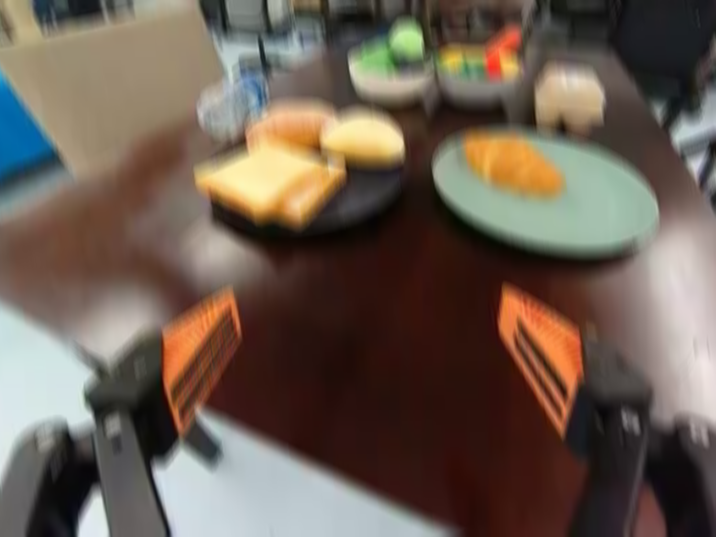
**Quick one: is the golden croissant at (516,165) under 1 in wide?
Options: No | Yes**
No

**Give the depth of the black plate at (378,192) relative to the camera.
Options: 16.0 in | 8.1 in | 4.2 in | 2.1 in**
16.0 in

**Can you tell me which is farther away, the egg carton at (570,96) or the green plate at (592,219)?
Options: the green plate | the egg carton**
the egg carton

